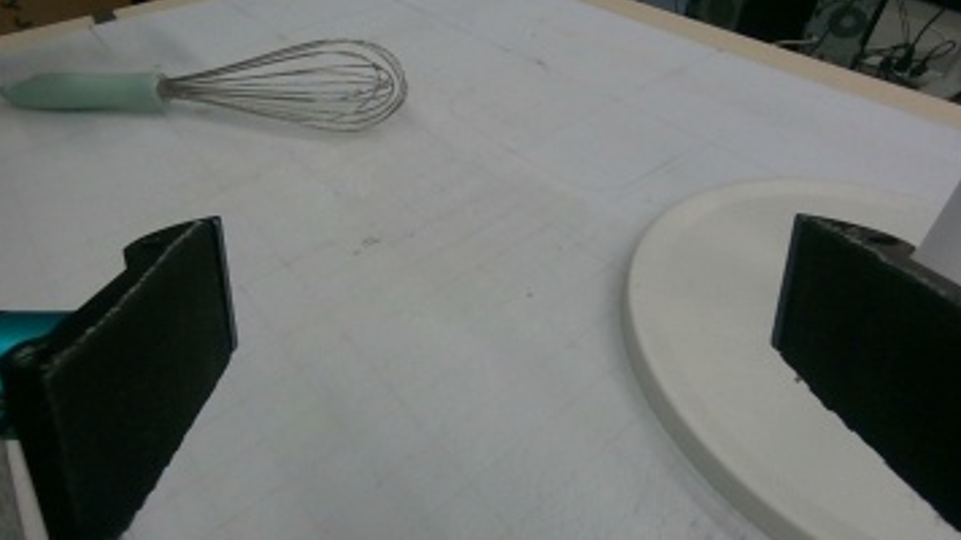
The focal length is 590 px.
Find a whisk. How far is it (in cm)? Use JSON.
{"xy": [287, 82], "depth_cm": 43.3}
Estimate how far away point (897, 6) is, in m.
2.309
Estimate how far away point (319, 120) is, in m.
0.388
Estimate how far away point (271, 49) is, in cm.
48.0
